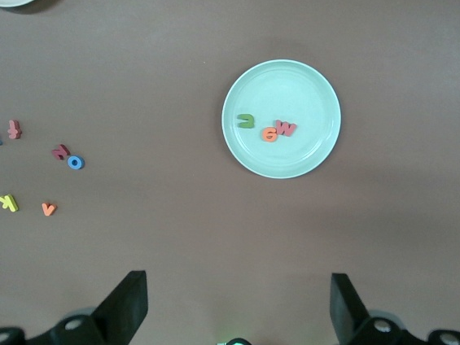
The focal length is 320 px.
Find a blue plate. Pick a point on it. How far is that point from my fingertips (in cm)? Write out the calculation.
Where the fingertips would meet: at (241, 280), depth ≈ 16.4 cm
Blue plate: at (282, 90), depth ≈ 53.4 cm
Forward = object depth - fingertip depth = 53.4 - 16.4 = 37.0 cm
Right of the fingertips ≈ 4.5 cm
Down from the fingertips ≈ -18.7 cm
Distance = √(forward² + right² + down²) = √(37.0² + 4.5² + (-18.7)²) = 41.7 cm
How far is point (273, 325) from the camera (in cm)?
66.1
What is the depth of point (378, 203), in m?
0.587
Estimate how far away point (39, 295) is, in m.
0.654
